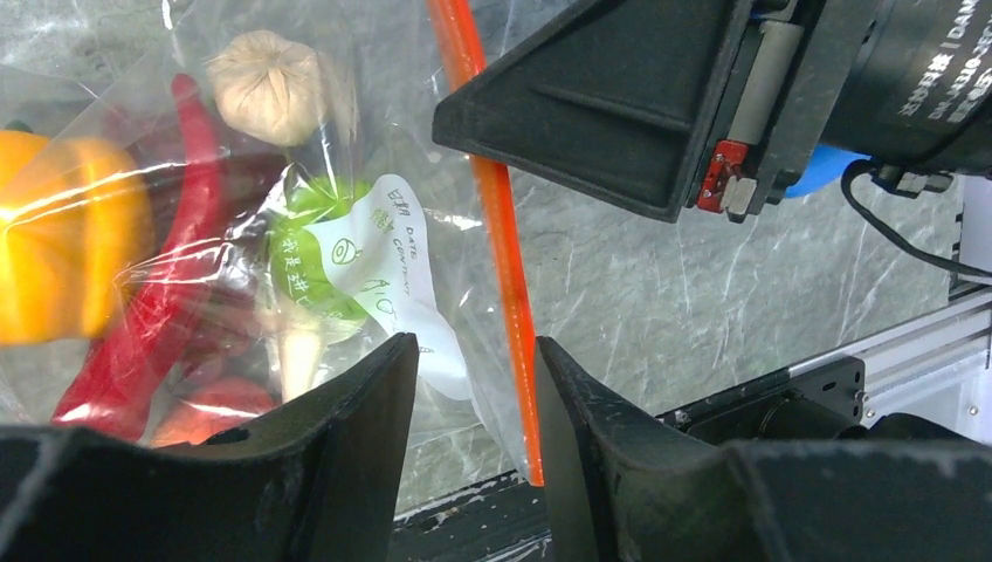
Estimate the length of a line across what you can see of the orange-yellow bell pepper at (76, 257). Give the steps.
Physical span ≈ 7.7 cm
Opposite edges: (76, 138), (76, 336)
Span in pixels = 336 − 138 = 198 px
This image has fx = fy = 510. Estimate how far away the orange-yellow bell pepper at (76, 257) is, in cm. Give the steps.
Depth = focal length × physical span / span in pixels = 510 × 7.7 / 198 = 19.8 cm
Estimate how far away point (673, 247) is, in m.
0.369
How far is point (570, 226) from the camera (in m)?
0.338
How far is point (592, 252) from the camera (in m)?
0.348
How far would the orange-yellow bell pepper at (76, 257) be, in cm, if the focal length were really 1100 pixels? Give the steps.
Depth = focal length × physical span / span in pixels = 1100 × 7.7 / 198 = 42.8 cm
